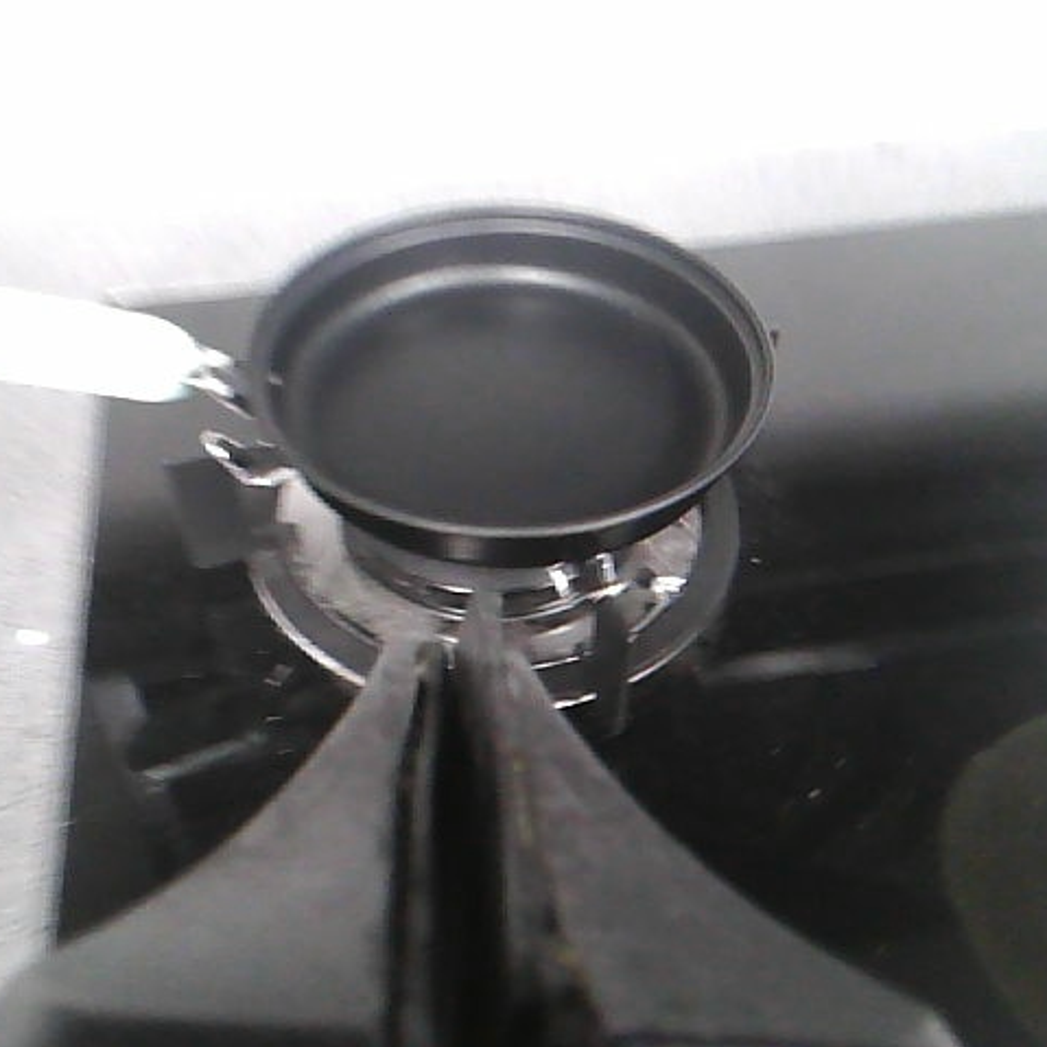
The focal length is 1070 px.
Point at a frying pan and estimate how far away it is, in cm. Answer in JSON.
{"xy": [508, 387], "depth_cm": 36.9}
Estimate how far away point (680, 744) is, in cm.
33.4
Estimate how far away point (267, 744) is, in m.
0.33
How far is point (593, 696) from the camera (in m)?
0.34
